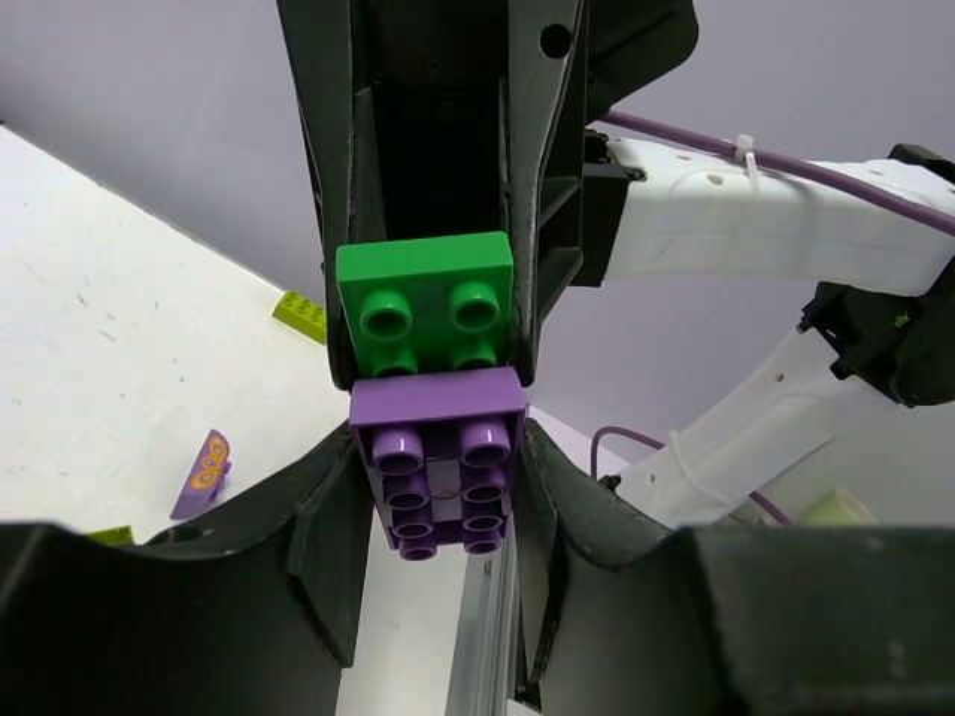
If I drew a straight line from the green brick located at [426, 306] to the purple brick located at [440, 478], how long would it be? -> ~0.038 meters
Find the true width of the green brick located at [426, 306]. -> ~0.031 meters
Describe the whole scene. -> Two black grippers meet in the middle of the photo, the upper one holding a green toy brick and the lower one a purple toy brick, with the bricks touching. A white and black robot arm reaches in from the right. Behind them is a white table with a few more toy pieces on it, against a pale wall.
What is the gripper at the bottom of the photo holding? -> It is holding a purple toy brick between its two black fingers.
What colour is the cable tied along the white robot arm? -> The cable is purple.
